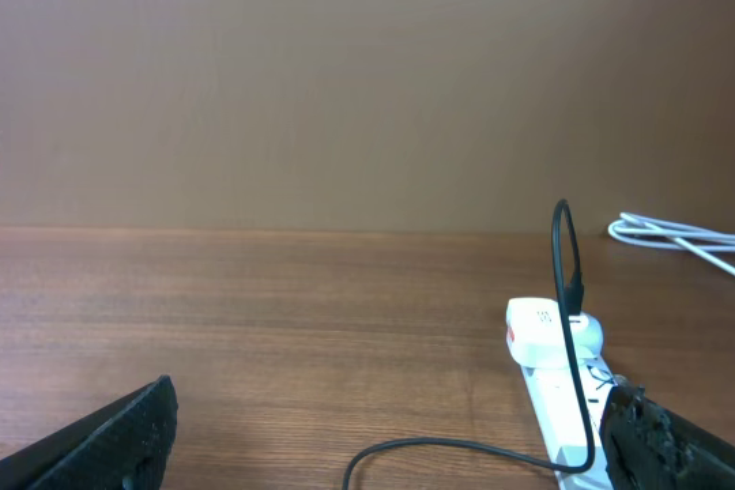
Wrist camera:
From the viewpoint of this photo, the socket at [557, 381] is 0.332 meters away.
With the gripper as reference, the socket at [557, 381] sits to the right.
